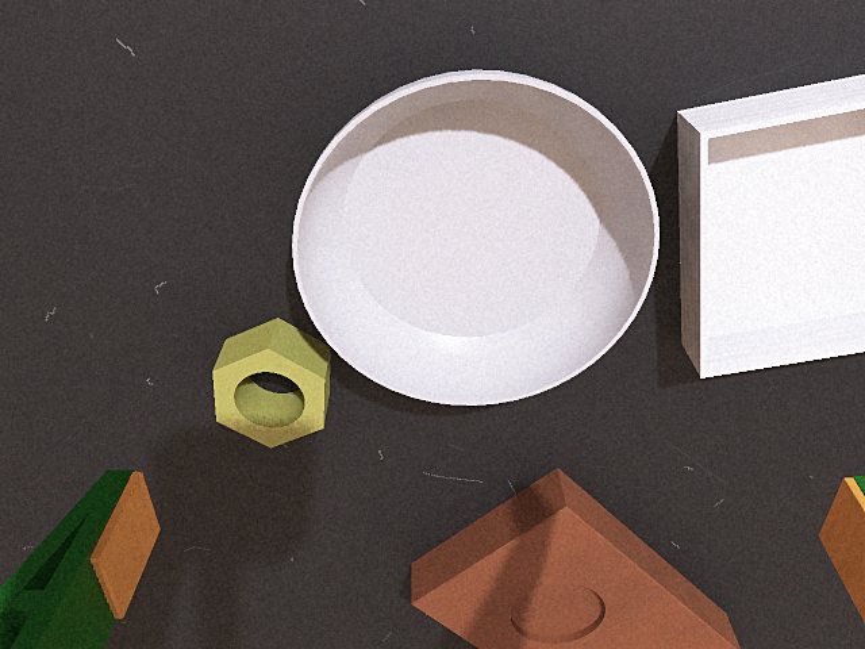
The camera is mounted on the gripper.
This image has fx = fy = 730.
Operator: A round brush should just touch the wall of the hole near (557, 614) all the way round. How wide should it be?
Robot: 0.035 meters
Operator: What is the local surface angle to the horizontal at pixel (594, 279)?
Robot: 44 deg
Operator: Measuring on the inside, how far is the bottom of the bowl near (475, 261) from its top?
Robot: 0.019 meters
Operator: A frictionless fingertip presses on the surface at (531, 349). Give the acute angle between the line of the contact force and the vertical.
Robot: 53 deg
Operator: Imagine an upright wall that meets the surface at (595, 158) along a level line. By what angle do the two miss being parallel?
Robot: 47 deg
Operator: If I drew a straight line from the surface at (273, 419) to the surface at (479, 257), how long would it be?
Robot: 0.081 meters
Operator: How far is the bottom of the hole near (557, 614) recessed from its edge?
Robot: 0.003 meters
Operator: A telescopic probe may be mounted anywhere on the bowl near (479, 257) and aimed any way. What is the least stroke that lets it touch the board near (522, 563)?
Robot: 0.054 meters
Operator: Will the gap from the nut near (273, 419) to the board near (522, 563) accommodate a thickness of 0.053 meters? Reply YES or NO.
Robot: YES
